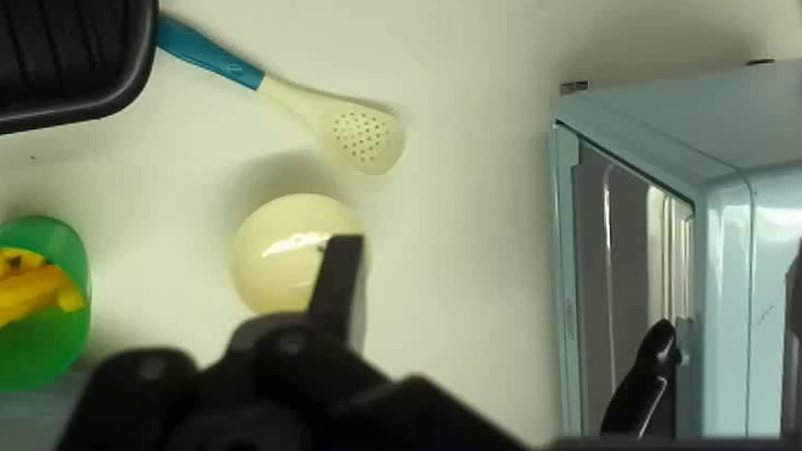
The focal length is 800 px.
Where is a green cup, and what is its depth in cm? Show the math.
Pixel: (7, 360)
Edges: (2, 225), (2, 390)
Size in the image = 390 - 225 = 165 px
True size ~ 8.1 cm
Distance from the camera = focal length * true size / size in the image = 800 * 8.1 / 165 = 39.3 cm
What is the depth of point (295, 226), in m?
0.477
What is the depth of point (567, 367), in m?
0.491
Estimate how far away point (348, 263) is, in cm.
14.2
